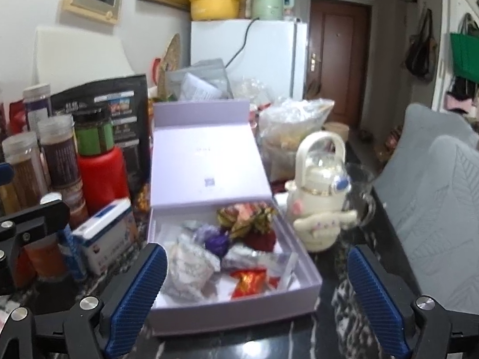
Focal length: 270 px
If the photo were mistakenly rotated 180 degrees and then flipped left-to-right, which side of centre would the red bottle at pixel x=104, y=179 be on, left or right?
Left

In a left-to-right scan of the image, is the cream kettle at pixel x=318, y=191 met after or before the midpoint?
After

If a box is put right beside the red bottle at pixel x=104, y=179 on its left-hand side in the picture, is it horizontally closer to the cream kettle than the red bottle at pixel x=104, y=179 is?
No

